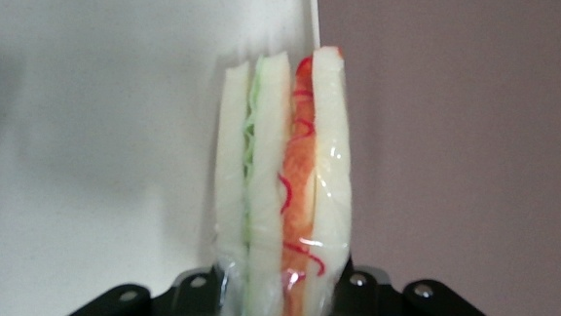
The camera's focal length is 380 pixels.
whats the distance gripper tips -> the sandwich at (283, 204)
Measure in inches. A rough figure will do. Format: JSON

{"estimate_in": 2}

